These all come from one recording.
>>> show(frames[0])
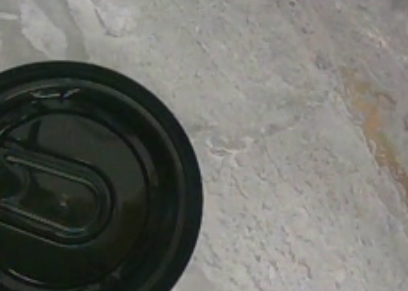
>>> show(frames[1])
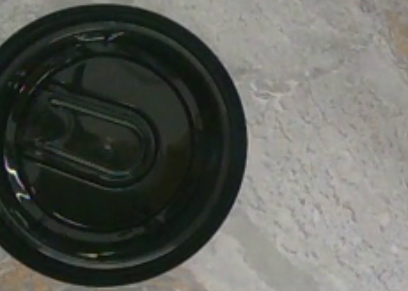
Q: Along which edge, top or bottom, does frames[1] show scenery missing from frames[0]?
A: bottom
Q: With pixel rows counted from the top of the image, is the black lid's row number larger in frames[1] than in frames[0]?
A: no
